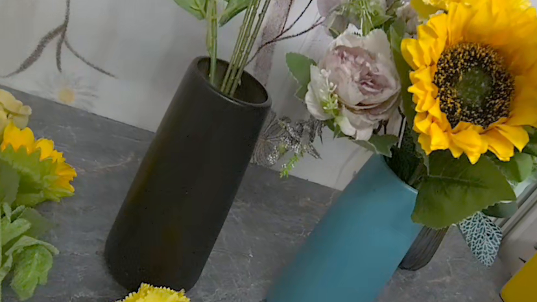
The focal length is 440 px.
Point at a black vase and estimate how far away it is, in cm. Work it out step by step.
Location: (179, 199)
Edges: (142, 160), (232, 201)
Span in the image = √((232 - 142)² + (201 - 160)²) = 99 px
Real span ≈ 8.1 cm
Depth = focal length · real span / span in the image = 440 · 8.1 / 99 = 36.0 cm
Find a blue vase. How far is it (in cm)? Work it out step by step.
Location: (322, 296)
Edges: (310, 234), (384, 286)
Span in the image = √((384 - 310)² + (286 - 234)²) = 90 px
Real span ≈ 8.2 cm
Depth = focal length · real span / span in the image = 440 · 8.2 / 90 = 40.1 cm
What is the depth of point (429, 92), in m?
0.236
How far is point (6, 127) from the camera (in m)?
0.391
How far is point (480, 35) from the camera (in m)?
0.247
